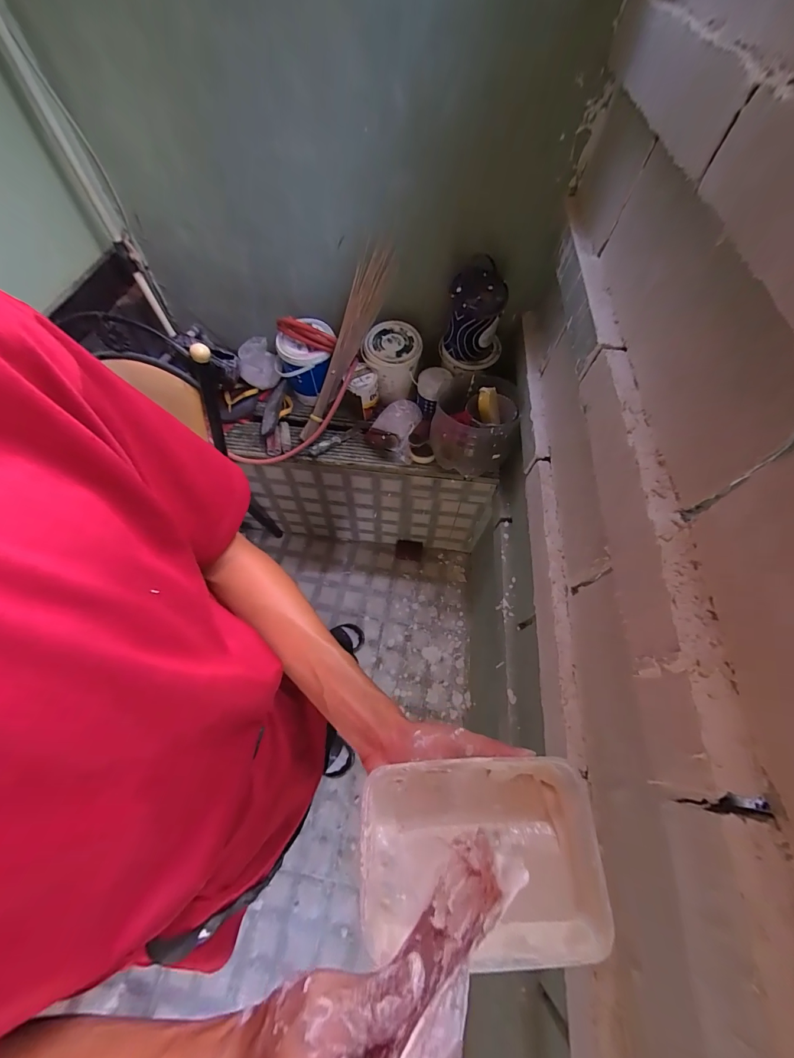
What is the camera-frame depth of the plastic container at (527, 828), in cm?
27.6
